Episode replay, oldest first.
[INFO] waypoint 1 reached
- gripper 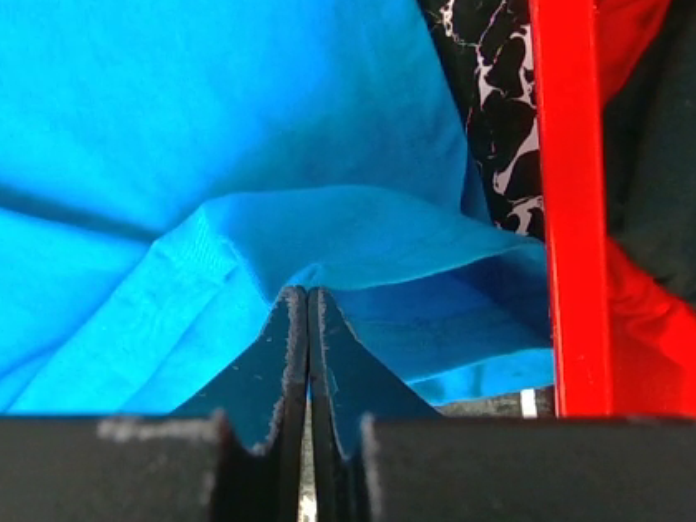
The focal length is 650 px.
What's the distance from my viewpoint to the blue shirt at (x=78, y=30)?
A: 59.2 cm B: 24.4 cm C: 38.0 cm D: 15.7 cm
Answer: B
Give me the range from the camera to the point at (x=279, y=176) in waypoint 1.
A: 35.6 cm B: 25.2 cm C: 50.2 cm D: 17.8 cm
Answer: B
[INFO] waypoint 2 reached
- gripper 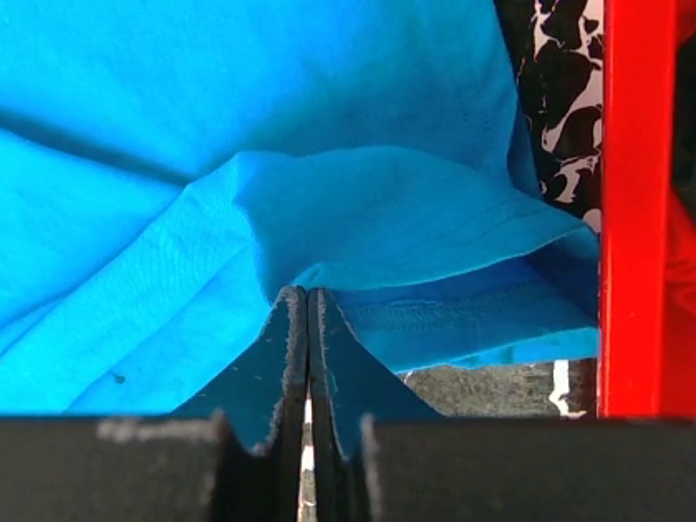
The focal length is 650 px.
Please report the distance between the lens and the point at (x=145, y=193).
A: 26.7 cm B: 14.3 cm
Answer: A
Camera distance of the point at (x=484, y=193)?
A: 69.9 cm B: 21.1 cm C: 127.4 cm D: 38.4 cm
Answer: B
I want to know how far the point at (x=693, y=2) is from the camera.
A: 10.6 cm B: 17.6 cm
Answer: B
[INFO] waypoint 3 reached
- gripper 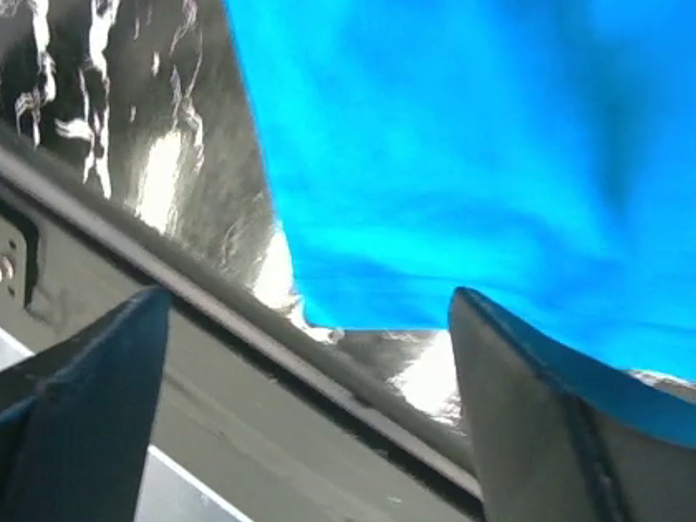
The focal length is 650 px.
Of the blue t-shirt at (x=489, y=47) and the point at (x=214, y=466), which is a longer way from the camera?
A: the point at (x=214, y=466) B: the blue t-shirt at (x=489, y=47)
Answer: A
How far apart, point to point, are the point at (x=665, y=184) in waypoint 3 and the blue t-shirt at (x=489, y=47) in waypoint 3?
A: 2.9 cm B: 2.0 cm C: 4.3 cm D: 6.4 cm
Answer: D
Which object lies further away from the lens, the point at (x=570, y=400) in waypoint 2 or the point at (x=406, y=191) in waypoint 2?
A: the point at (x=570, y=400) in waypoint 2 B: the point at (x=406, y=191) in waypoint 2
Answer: A
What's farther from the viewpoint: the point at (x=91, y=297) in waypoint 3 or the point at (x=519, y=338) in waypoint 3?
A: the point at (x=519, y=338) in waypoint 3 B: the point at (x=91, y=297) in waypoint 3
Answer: B
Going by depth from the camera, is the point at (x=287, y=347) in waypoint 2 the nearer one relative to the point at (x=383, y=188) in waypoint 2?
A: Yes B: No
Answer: A
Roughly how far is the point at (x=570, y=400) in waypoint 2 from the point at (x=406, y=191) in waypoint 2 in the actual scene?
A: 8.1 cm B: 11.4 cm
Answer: B
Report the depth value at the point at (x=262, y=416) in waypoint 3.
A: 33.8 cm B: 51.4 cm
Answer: A
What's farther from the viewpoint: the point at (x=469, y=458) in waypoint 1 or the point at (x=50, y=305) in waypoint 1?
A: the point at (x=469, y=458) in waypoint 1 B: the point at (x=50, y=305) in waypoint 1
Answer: B
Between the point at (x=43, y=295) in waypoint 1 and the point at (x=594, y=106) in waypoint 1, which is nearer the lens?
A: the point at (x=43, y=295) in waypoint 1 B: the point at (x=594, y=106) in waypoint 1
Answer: B
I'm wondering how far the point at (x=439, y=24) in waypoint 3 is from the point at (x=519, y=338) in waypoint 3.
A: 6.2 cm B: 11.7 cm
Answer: B
